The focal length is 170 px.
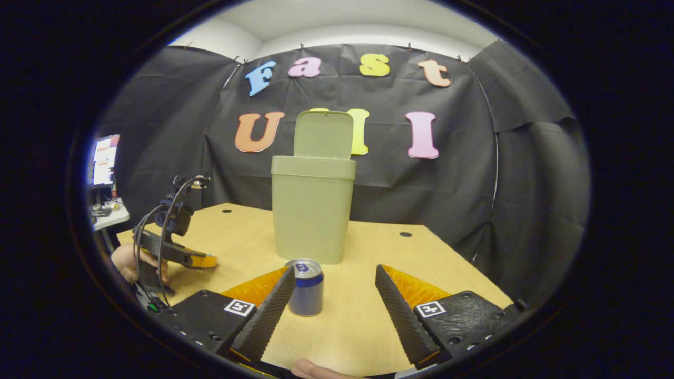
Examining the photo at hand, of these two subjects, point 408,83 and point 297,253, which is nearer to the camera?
point 297,253

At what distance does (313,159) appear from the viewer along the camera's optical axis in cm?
35.3

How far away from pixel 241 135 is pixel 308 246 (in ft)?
2.970

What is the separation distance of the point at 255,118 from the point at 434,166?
1086 mm

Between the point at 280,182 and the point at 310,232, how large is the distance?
0.491 ft

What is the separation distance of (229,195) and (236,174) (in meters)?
0.165

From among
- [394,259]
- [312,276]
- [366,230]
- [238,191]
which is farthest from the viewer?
[238,191]

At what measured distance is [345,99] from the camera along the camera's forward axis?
825 millimetres

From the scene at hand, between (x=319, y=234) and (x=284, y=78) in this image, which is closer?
(x=319, y=234)

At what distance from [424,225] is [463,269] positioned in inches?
18.43

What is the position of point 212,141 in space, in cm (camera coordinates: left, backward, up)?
(86.4, -84.1, 40.9)

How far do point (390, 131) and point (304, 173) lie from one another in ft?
2.104

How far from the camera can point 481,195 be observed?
26.79 inches

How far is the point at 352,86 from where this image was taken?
0.806 meters

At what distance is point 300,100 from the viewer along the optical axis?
2.787 ft

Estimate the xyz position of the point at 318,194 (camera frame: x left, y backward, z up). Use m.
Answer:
(0.045, -0.369, 0.001)

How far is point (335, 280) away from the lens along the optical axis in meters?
0.344

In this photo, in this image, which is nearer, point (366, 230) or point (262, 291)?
point (262, 291)

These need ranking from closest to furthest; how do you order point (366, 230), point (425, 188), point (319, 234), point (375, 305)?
1. point (375, 305)
2. point (319, 234)
3. point (366, 230)
4. point (425, 188)

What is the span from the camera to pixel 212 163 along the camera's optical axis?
34.65 inches

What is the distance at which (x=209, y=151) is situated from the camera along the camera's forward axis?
33.58 inches

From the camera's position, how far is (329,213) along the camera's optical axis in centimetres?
38.1

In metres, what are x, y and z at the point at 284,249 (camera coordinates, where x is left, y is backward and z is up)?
(0.144, -0.403, -0.163)
